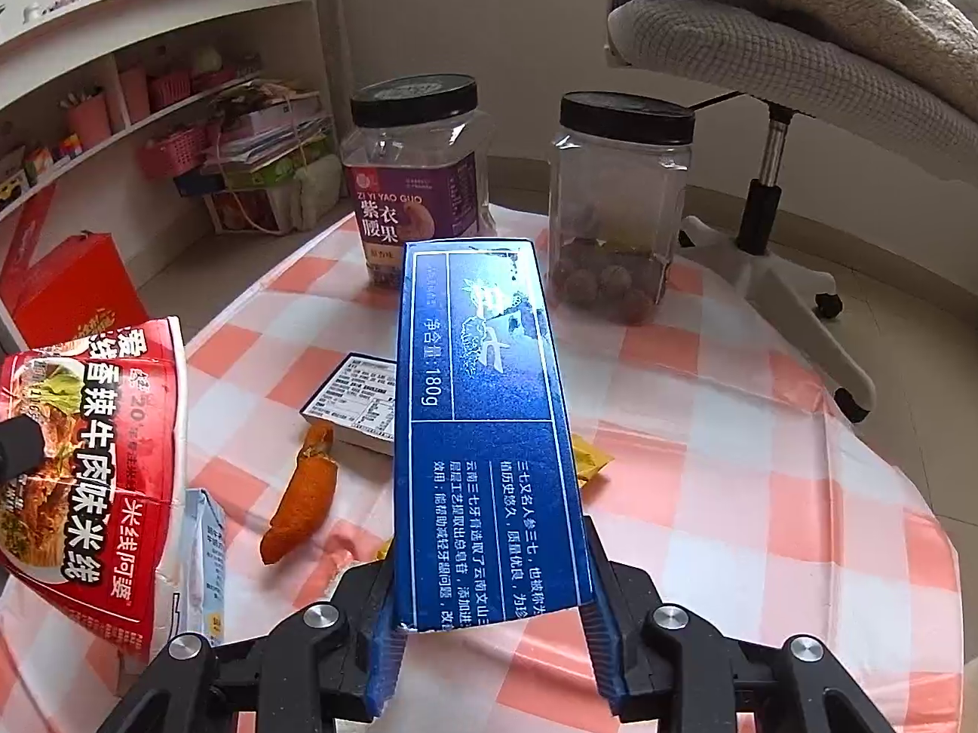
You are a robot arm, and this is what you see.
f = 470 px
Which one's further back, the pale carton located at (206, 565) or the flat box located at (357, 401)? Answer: the flat box
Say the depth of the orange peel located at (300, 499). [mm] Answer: ~221 mm
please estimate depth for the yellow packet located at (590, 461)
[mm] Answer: ~240 mm
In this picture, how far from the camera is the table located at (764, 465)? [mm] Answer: ~249 mm
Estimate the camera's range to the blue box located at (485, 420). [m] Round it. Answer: ~0.10 m
